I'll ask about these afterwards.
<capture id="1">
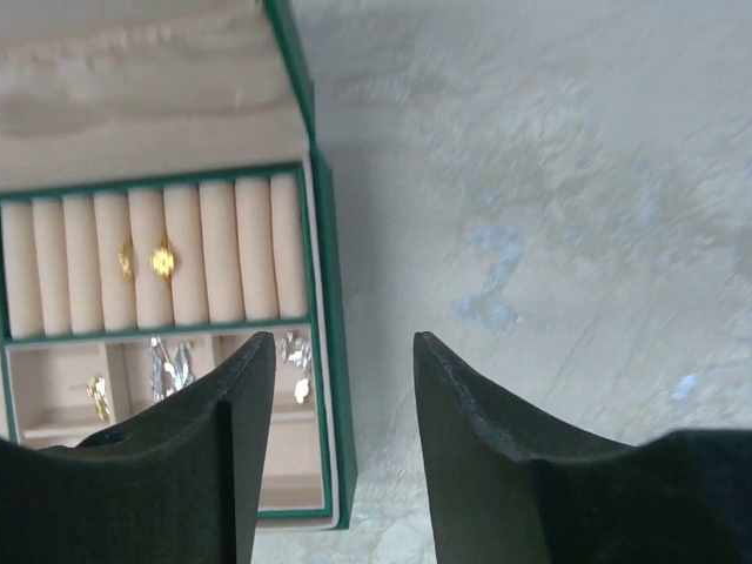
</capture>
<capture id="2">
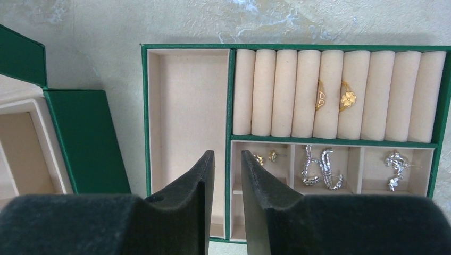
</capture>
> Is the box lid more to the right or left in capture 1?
left
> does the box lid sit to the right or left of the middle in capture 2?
left
